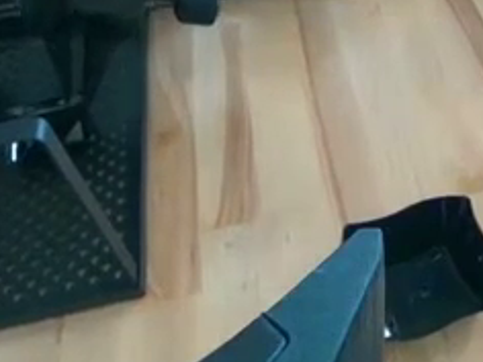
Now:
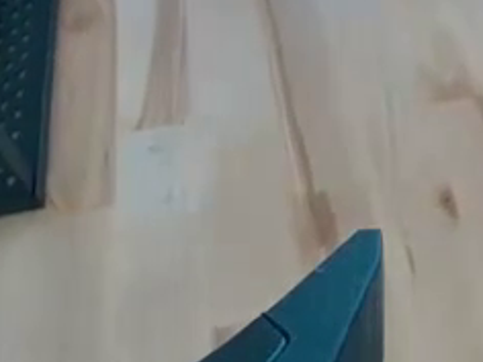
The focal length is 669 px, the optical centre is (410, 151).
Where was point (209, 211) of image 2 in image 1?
[278, 294]
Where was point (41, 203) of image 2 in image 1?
[143, 292]
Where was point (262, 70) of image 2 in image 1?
[316, 173]
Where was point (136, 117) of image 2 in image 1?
[214, 217]
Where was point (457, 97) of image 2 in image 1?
[480, 188]
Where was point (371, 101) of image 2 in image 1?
[407, 195]
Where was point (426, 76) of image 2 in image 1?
[453, 172]
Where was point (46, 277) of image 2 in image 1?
[150, 352]
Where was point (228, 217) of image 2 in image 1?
hidden
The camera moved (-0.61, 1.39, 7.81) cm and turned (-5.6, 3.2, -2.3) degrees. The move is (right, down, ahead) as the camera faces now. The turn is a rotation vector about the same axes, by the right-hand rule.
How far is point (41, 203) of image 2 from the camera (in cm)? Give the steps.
Same point in image 1: (143, 292)
Lens distortion: small
With the camera's turn undone = (143, 292) rotated by (5.6, -3.2, 2.3) degrees = (99, 216)
Shift in x = 99 - 41 = 58 px
Pixels from centre = 99 - 410 = -311 px
Depth = (focal length * move right - pixels from centre * move ahead) / shift = (669 * (-0.61) - (-311) * 7.81) / 58 = (-408.09 - (-2428.91)) / 58 = 2020.82 / 58 = 34.8 cm
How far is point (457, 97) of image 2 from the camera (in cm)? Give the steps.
Same point in image 1: (480, 188)
Lens distortion: small
With the camera's turn undone = (480, 188) rotated by (5.6, -3.2, 2.3) degrees = (442, 125)
Shift in y = 125 - 97 = 28 px
Pixels from centre = 125 - 151 = -26 px
Depth = (focal length * move down - pixels from centre * move ahead) / shift = (669 * 1.39 - (-26) * 7.81) / 28 = (929.91 - (-203.06)) / 28 = 1132.97 / 28 = 40.5 cm
